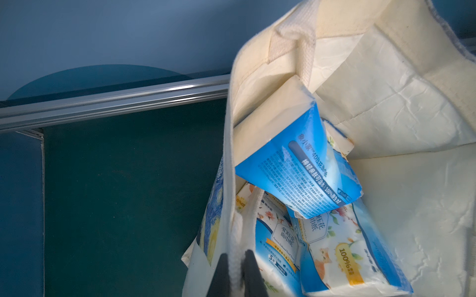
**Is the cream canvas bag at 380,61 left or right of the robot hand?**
Right.

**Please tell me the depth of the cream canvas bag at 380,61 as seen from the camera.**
Around 15.2 cm.

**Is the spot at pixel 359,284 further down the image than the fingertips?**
Yes.

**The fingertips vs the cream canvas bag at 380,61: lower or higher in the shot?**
Lower.

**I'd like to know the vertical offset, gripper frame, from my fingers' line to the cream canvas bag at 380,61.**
Up by 9.0 cm.

